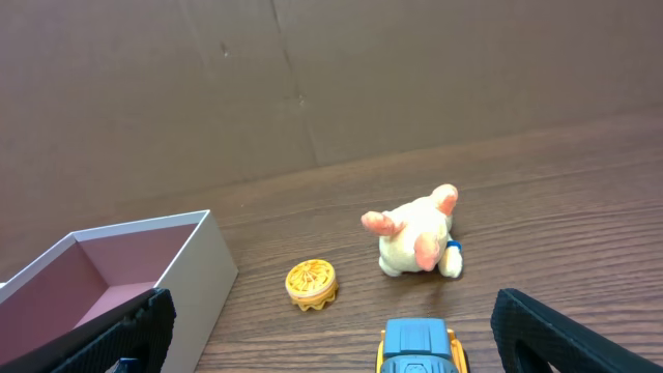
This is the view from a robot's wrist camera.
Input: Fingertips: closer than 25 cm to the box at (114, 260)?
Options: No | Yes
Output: No
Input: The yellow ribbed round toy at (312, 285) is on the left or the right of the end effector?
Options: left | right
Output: left
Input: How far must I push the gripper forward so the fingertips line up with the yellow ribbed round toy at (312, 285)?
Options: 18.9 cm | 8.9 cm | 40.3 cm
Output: 18.9 cm
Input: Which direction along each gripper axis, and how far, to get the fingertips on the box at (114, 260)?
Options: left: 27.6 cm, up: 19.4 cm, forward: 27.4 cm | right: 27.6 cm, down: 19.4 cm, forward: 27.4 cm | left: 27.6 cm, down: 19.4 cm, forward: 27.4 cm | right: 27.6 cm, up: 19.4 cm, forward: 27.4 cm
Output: left: 27.6 cm, down: 19.4 cm, forward: 27.4 cm
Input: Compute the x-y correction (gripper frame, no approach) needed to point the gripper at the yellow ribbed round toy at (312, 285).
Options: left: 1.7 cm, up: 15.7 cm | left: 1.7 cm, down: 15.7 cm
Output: left: 1.7 cm, down: 15.7 cm
